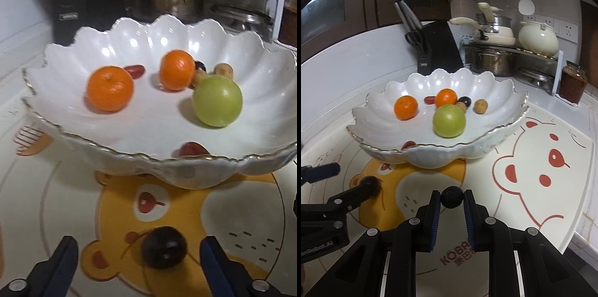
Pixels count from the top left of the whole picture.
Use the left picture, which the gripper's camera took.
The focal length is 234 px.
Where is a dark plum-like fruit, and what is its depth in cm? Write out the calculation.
Location: (164, 248)
Edge pixels: (141, 255), (185, 240)
Span in the image = √((185 - 141)² + (255 - 240)²) = 46 px
Real span ≈ 2.7 cm
Depth = focal length · real span / span in the image = 234 · 2.7 / 46 = 13.7 cm
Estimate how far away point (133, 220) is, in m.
0.165
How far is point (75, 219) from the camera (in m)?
0.167
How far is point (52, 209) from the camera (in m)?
0.173
